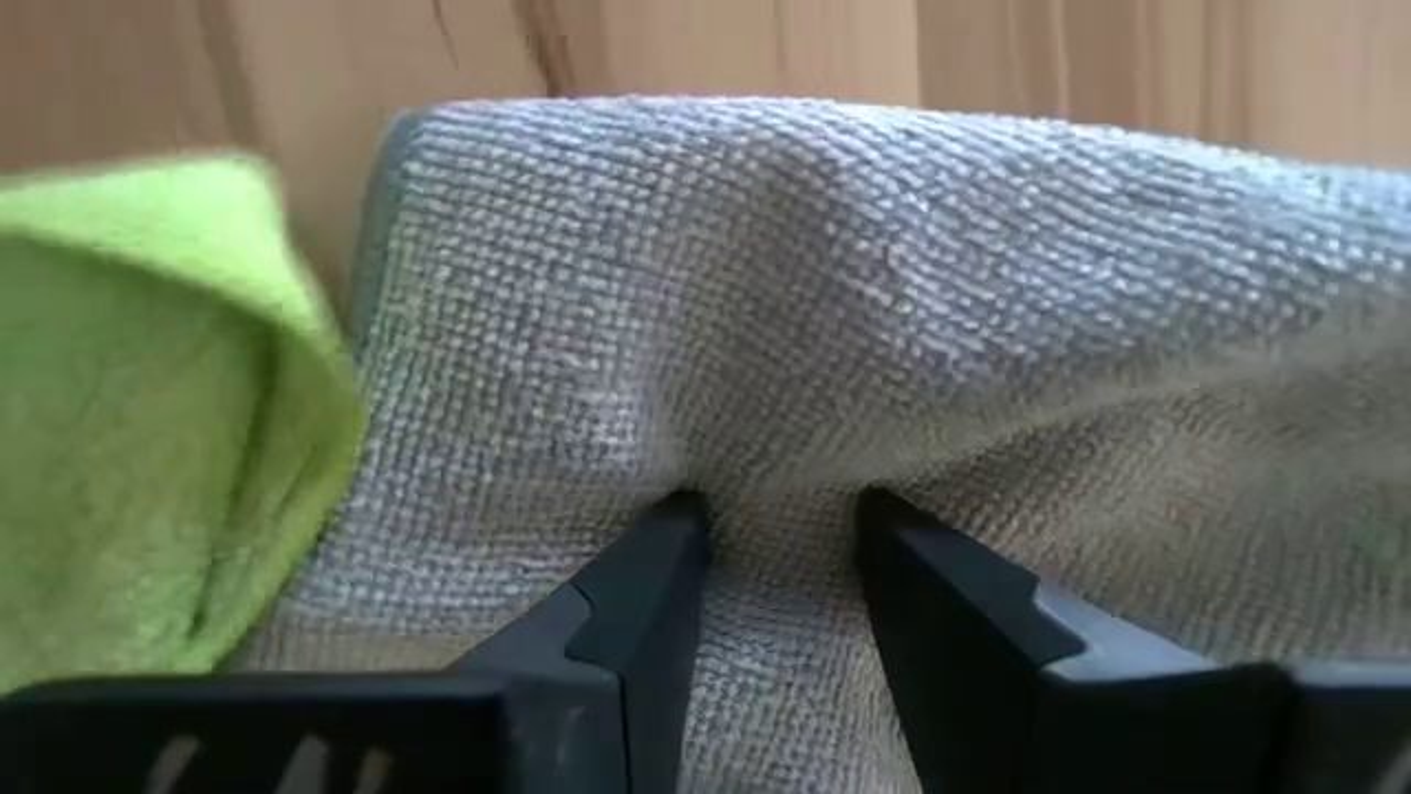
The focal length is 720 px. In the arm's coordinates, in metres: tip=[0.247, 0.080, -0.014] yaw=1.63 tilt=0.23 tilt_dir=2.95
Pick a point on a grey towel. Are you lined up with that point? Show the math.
Grey towel: pixel (770, 519)
Going straight down, the gripper lands at: (781, 521)
Error right in the picture ≈ -0.003 m
Error up in the picture ≈ 0.002 m
Picture right, in the arm's axes = (cos(yaw), sin(yaw)) = (cos(1.63), sin(1.63)) = (-0.059, 0.998)
Picture up, in the arm's axes = (-sin(yaw), cos(yaw)) = (-0.998, -0.059)
Move = error right × picture right + error up × picture up = -0.003 × (-0.059, 0.998) + 0.002 × (-0.998, -0.059) = (-0.002, -0.003) m
New position = tip + move = (0.247, 0.080) + (-0.002, -0.003) = (0.245, 0.077) m
Length of the move = √((-0.002)² + (-0.003)²) = 0.004 m
Lined up (within 0.02 m)? 0.004 < 0.02, so yes
